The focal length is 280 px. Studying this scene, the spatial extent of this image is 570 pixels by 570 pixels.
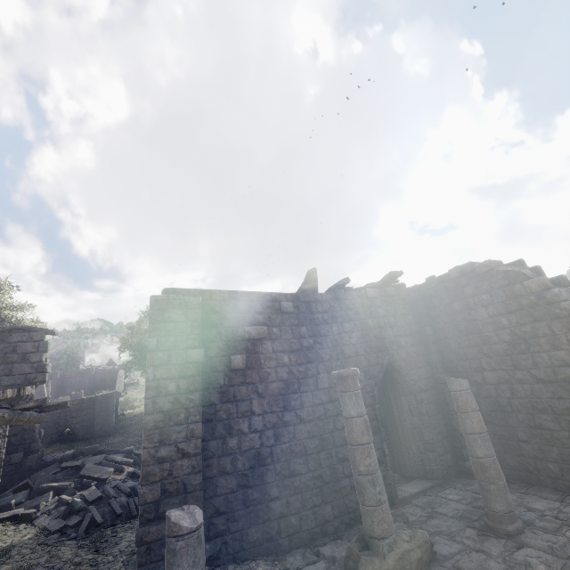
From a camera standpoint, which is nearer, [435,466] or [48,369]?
[435,466]

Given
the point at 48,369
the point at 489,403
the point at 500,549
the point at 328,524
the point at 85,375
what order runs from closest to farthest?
the point at 500,549 < the point at 328,524 < the point at 489,403 < the point at 48,369 < the point at 85,375

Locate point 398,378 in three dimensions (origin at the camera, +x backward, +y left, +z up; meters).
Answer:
(-10.58, -4.21, -3.45)

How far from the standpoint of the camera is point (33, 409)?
20.7ft

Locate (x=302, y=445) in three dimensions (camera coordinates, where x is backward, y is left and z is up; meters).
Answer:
(-8.16, -0.50, -4.60)

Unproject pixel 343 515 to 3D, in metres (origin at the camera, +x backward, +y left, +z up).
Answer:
(-7.93, -1.62, -6.41)

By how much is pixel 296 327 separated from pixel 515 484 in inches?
315

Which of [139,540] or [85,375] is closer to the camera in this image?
[139,540]

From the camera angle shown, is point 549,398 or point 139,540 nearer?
point 139,540

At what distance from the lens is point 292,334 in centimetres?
931

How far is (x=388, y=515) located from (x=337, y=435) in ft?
11.0

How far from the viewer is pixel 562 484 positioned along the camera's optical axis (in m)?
7.73

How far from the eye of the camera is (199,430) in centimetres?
698

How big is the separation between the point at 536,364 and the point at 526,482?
3.55 m

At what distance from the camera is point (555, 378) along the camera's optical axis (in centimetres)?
787

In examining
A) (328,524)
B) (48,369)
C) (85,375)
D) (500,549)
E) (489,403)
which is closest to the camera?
(500,549)

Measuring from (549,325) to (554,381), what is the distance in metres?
1.54

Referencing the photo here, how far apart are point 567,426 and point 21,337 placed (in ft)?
62.3

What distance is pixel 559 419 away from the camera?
779cm

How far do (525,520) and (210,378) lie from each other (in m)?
8.35

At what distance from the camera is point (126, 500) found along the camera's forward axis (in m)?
9.77

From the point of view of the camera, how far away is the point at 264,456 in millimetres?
7637

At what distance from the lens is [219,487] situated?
705cm
